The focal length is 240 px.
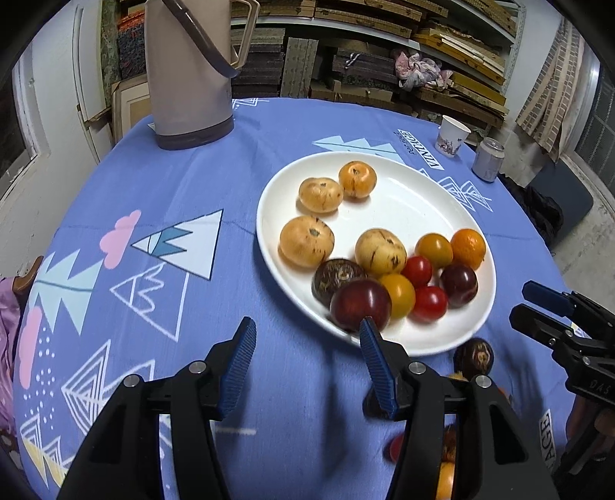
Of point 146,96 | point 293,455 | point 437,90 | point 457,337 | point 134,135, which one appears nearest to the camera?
point 293,455

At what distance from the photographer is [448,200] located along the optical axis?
0.266 metres

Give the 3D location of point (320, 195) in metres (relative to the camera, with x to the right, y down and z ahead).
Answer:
(0.012, -0.064, 0.222)

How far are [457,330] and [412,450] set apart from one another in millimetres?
162

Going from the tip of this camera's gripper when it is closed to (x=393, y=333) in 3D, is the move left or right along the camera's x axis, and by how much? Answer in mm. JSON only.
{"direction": "right", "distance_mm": 68}

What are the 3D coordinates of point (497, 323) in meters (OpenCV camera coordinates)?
(0.214, 0.070, 0.197)

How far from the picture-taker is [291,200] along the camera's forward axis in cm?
24.1

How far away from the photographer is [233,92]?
103.3 centimetres

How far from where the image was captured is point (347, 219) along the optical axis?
24.9 cm

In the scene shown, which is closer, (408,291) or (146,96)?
(408,291)

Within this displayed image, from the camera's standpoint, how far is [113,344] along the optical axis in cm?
14.4

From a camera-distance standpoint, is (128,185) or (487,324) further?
(128,185)

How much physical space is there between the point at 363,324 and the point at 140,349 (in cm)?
17.4

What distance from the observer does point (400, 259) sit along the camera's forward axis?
177mm

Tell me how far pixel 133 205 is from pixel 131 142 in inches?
9.46

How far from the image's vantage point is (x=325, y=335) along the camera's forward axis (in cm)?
18.0

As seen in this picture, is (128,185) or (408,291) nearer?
(408,291)

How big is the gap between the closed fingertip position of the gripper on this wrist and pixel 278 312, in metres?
0.062

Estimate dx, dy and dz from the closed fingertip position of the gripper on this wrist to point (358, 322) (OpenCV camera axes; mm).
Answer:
(30, 2, 6)

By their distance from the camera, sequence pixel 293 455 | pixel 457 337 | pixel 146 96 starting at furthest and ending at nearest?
pixel 146 96 → pixel 457 337 → pixel 293 455

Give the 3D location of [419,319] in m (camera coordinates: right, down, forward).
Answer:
(0.095, 0.049, 0.182)

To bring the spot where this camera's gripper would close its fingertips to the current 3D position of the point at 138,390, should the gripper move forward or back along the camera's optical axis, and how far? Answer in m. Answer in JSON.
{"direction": "back", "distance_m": 0.074}

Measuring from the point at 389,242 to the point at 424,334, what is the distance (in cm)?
8.4

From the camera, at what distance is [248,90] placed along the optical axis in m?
1.042

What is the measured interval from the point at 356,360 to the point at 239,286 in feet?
0.375

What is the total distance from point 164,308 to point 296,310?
0.116 metres

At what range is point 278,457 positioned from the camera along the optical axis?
0.120 metres
